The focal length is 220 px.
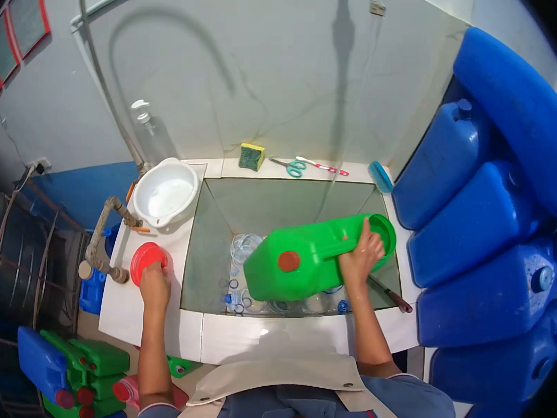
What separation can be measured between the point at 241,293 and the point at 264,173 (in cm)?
50.6

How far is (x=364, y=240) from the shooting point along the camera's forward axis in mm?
422

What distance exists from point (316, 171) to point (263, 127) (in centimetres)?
22.1

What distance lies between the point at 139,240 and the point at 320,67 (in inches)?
28.20

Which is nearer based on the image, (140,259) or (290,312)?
(140,259)

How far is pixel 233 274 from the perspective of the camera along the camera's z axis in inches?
35.60

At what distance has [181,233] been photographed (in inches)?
21.94

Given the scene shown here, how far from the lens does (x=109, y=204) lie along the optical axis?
0.415 meters

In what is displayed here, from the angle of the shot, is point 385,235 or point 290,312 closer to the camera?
point 385,235

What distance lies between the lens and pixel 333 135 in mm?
658

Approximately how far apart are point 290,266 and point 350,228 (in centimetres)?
20.7

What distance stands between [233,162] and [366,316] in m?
0.590

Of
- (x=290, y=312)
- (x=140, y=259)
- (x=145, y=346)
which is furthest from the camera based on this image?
(x=290, y=312)

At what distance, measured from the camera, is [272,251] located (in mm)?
446

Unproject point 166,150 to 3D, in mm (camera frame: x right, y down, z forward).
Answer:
(-376, -198, 634)

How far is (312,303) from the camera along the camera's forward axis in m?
0.850

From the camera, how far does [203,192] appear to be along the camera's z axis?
65.1 centimetres

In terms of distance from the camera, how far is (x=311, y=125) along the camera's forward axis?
24.32 inches

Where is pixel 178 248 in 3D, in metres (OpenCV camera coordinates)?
(-0.273, 0.109, 0.534)

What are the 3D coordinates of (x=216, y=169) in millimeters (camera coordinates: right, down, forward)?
(-202, -129, 677)

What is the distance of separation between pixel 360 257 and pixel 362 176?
1.244 feet

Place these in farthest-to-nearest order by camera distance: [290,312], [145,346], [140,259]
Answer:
[290,312] > [140,259] > [145,346]

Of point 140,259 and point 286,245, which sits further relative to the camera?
point 140,259
